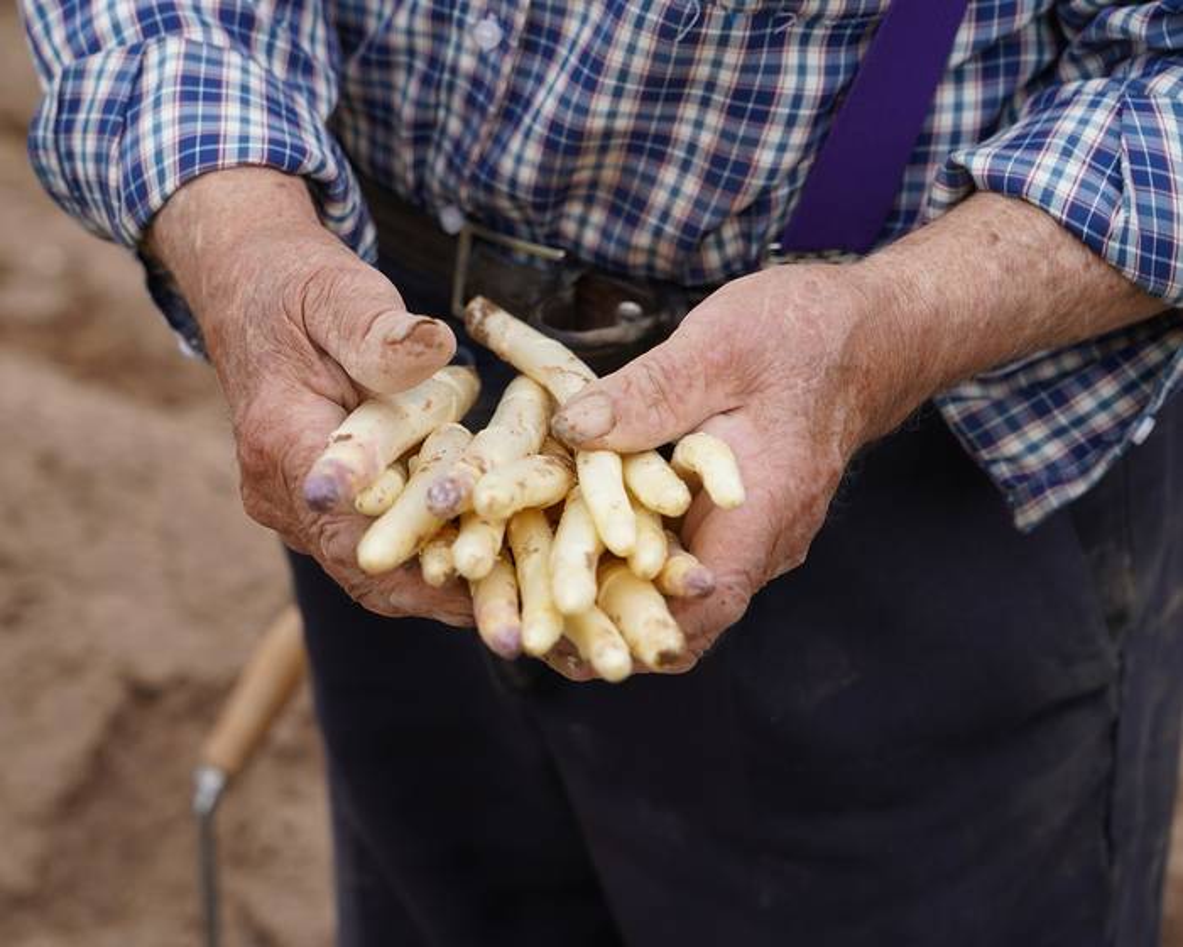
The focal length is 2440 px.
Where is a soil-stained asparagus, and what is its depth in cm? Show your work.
Pixel: (386, 435)
Edges: (305, 496), (474, 371)
Size in the image = √((474 − 305)² + (496 − 371)²) = 210 px
Actual size ≈ 7.6 cm
Depth = focal length × actual size / size in the image = 2440 × 7.6 / 210 = 88.3 cm
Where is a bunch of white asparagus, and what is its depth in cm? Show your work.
Pixel: (528, 508)
Edges: (352, 413), (700, 596)
Size in the image = √((700 − 352)² + (596 − 413)²) = 393 px
Actual size ≈ 14.0 cm
Depth = focal length × actual size / size in the image = 2440 × 14.0 / 393 = 86.9 cm
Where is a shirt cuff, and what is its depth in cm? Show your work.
Pixel: (181, 142)
Edges: (32, 125), (350, 169)
Size in the image = √((350 − 32)² + (169 − 125)²) = 321 px
Actual size ≈ 13.1 cm
Depth = focal length × actual size / size in the image = 2440 × 13.1 / 321 = 99.6 cm
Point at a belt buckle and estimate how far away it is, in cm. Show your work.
Pixel: (497, 240)
Edges: (452, 273), (558, 247)
Size in the image = √((558 − 452)² + (273 − 247)²) = 109 px
Actual size ≈ 4.7 cm
Depth = focal length × actual size / size in the image = 2440 × 4.7 / 109 = 105.2 cm
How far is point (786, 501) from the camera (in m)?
0.886
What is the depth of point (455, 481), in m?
0.848
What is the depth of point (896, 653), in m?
1.035
